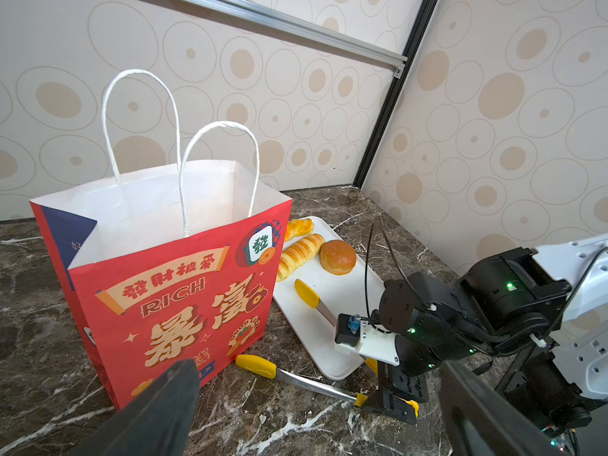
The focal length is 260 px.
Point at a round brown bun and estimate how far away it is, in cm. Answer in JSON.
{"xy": [337, 252], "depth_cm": 62.8}
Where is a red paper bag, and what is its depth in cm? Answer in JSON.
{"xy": [167, 290], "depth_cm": 23.3}
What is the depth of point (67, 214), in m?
0.211
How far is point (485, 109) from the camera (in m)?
0.710
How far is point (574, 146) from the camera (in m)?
0.586
